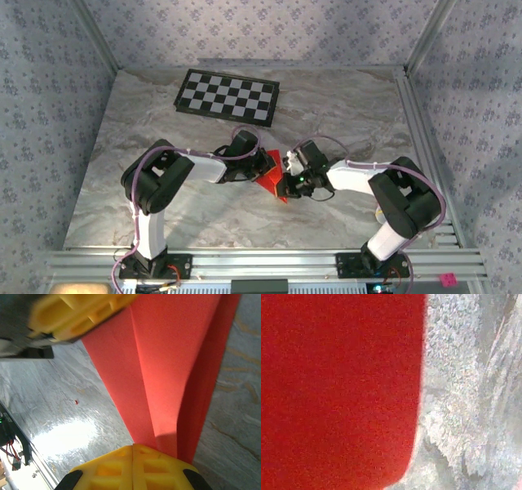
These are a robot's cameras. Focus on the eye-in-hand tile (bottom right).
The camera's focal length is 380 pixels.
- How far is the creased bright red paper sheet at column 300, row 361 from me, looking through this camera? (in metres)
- 0.058 m
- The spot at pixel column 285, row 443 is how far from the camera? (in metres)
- 0.062 m
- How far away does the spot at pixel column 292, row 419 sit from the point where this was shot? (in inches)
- 2.4 in
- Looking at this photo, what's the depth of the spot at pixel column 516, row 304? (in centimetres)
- 17.1 cm
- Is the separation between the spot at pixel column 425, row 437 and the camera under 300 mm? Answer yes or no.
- yes
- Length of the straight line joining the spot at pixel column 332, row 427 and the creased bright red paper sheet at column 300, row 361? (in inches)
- 0.5 in
